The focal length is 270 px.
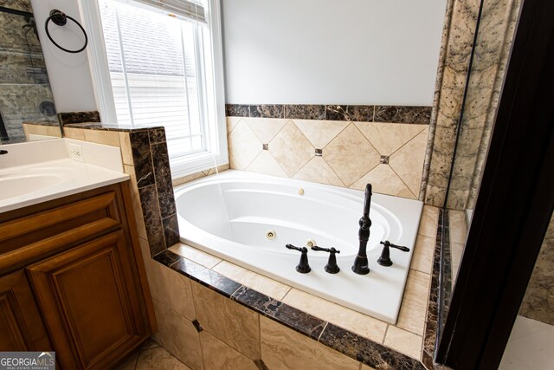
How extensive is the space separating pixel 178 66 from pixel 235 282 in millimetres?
1747

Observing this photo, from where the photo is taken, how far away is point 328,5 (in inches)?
66.6

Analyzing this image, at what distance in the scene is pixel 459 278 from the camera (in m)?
0.64

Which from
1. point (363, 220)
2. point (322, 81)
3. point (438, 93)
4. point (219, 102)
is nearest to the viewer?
point (363, 220)

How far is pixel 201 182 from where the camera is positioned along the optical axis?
2.12 m

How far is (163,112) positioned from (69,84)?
646mm

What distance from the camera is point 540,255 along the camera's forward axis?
2.26ft

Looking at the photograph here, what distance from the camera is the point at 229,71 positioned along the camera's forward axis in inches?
88.3

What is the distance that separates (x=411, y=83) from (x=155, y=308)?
1.88 meters

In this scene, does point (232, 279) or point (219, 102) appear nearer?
point (232, 279)

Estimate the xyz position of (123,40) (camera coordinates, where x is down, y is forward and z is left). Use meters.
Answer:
(-0.90, 1.67, 0.96)

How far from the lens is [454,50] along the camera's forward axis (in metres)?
1.40

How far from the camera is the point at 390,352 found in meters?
0.73

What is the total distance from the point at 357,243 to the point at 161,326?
1.20 metres

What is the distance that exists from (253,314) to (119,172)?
83 cm

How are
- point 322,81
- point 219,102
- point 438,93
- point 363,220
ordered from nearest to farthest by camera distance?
point 363,220
point 438,93
point 322,81
point 219,102

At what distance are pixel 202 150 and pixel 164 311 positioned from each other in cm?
140

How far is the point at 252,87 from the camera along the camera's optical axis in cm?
216

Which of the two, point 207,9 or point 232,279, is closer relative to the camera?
point 232,279

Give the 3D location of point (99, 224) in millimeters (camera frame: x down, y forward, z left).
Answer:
(164, 1096, 731)

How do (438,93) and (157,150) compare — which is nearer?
(157,150)

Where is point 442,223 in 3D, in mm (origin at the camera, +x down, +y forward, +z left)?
(207, 1418, -882)

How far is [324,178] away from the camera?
201 cm
